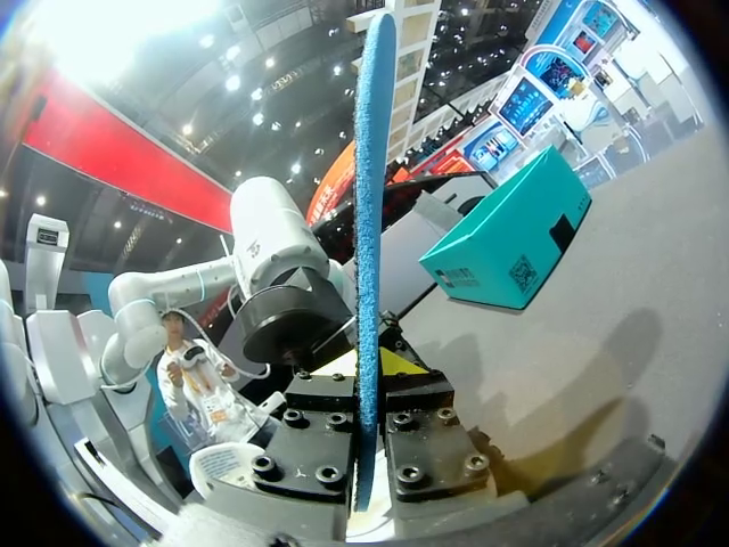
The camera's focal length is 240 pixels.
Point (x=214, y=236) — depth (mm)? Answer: 5591
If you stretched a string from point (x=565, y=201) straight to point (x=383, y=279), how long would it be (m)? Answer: 2.326
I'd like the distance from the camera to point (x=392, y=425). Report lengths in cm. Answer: 6.4
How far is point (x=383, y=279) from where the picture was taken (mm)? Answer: 2613
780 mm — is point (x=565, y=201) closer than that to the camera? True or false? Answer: true
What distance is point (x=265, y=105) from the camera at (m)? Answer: 4.484
